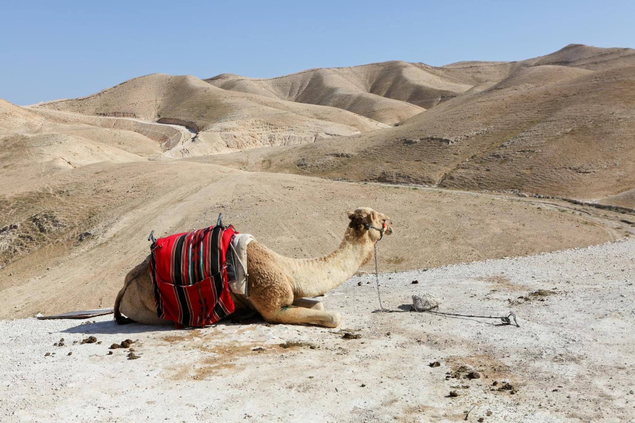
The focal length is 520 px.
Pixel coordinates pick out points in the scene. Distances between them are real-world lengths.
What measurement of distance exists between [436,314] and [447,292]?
5.34ft

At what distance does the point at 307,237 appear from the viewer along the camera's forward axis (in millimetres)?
19375

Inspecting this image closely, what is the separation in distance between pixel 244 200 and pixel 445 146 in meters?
20.8

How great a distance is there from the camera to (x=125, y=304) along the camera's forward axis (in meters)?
7.84

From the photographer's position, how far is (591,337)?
6.57 meters

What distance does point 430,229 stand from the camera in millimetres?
20281

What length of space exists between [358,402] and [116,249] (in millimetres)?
16266

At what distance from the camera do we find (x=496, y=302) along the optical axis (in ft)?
28.7

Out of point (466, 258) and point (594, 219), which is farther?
point (594, 219)

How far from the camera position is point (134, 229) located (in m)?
21.0

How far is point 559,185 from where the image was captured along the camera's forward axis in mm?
29484

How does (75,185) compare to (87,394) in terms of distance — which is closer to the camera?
(87,394)

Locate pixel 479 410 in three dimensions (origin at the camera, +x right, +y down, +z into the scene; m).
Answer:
(1.50, 1.85, 4.79)

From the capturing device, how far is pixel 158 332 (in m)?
7.23

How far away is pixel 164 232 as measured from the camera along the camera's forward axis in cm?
2014

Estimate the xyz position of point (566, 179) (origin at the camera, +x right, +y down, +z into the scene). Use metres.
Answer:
(14.48, -1.83, 29.98)

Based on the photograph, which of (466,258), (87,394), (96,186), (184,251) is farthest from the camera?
(96,186)

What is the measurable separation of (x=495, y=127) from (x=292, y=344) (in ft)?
123

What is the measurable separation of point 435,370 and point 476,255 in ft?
40.5

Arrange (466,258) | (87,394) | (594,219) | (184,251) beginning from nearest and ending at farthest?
(87,394), (184,251), (466,258), (594,219)

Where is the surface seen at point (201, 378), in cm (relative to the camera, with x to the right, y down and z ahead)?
(-124, 178, 549)

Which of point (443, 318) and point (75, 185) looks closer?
point (443, 318)

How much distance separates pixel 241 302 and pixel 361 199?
16.9 m
